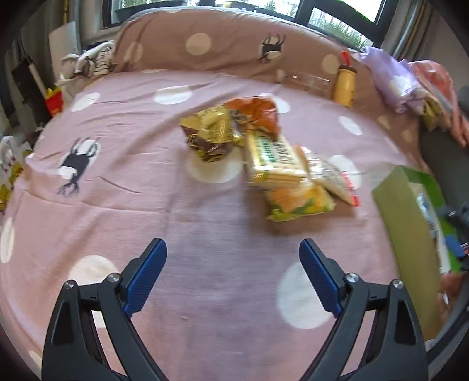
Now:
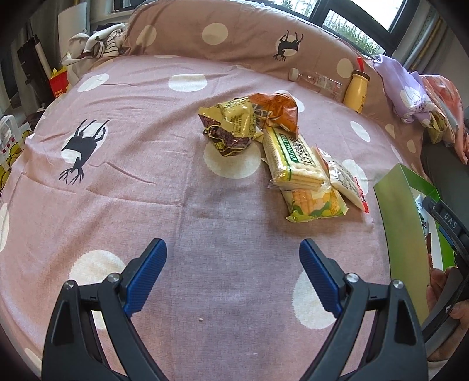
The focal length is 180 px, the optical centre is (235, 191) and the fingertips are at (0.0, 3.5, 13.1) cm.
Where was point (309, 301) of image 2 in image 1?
[296, 300]
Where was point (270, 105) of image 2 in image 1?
[249, 108]
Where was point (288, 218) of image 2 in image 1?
[269, 217]
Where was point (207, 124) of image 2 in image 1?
[188, 134]
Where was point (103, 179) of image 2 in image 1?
[96, 191]
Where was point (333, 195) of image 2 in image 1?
[316, 191]
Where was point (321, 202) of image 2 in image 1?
[303, 199]
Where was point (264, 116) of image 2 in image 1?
[244, 120]
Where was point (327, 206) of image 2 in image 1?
[311, 203]
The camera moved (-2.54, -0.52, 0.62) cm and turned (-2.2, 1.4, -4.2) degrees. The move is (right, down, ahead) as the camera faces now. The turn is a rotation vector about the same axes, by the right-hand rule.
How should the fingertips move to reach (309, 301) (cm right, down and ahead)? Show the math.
In image 1: (296, 300)
Lens distortion: too large to triangulate
Depth ≈ 14.2 cm
Right of the camera ≈ 7.3 cm
Down from the camera ≈ 10.8 cm
Offset = (right, down, depth) − fingertips = (7.3, 10.8, 14.2) − (0.0, 3.5, 13.1) = (7.3, 7.3, 1.1) cm
Is that point where the fingertips would close? no
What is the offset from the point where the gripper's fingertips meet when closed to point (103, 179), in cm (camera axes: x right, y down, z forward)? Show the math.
In image 1: (96, 191)
Lens distortion: too large to triangulate
Depth ≈ 15.4 cm
Right of the camera ≈ -14.0 cm
Down from the camera ≈ -1.3 cm
Offset = (right, down, depth) − fingertips = (-14.0, -1.3, 15.4) − (0.0, 3.5, 13.1) = (-14.0, -4.8, 2.3) cm
Is that point where the fingertips would close? no
